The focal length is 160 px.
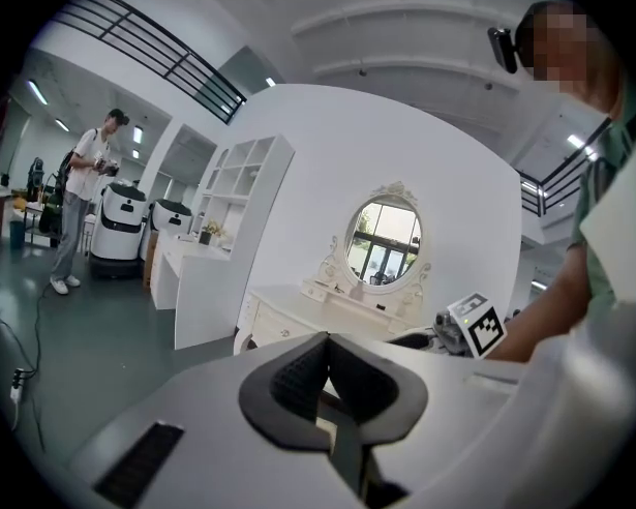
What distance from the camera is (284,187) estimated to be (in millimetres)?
1377

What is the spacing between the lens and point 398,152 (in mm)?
951

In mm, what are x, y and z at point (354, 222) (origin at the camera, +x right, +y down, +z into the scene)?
(244, -214, 1025)

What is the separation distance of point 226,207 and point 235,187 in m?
0.523

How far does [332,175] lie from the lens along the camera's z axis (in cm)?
116.3

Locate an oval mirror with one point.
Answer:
(388, 236)

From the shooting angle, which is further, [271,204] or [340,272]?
[271,204]

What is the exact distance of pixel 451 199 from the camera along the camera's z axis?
2.535 ft

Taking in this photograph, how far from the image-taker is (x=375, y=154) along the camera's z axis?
1.027 metres

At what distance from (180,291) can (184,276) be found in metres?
0.108

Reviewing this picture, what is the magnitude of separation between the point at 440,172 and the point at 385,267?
76.1 centimetres

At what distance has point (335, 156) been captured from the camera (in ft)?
3.882

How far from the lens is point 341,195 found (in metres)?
1.100

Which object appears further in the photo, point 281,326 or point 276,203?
point 276,203

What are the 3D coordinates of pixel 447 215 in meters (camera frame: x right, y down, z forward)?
(0.791, -0.240, 0.777)

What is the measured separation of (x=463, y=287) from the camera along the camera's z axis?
695 millimetres

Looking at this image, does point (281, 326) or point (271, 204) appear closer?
point (281, 326)

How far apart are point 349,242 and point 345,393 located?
3.203 ft
